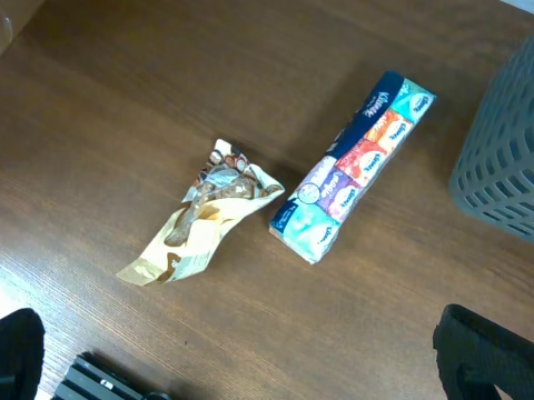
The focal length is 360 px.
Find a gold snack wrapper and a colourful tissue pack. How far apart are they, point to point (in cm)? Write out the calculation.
Gold snack wrapper: at (234, 189), depth ~ 43.7 cm
Colourful tissue pack: at (310, 217), depth ~ 42.0 cm
Difference across the image ~ 9.6 cm
Depth difference = 43.7 - 42.0 = 1.7 cm
Total distance = sqrt(difference across the image**2 + depth difference**2) = sqrt(9.6**2 + 1.7**2) = 9.7 cm
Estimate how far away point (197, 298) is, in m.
0.458
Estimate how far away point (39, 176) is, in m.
0.497
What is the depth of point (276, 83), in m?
0.532
